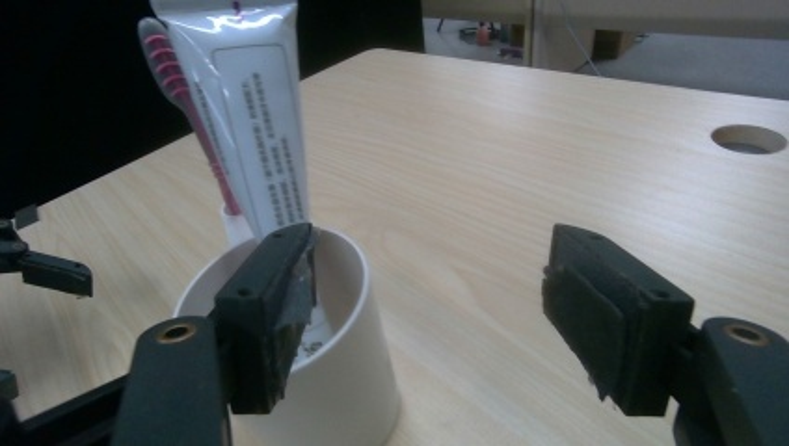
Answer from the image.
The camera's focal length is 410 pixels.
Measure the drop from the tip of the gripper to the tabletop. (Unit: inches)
5.0
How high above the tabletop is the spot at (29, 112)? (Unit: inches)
2.6
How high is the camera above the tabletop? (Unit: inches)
8.2
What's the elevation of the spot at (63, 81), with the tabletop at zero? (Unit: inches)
3.3
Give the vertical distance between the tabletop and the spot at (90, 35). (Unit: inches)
4.7
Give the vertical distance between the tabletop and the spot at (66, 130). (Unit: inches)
1.3
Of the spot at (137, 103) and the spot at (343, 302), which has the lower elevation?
spot at (137, 103)
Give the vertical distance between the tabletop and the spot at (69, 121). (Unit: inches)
1.6
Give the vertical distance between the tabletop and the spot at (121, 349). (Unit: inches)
0.0
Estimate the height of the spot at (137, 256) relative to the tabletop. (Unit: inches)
0.0
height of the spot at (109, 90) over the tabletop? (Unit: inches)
2.2
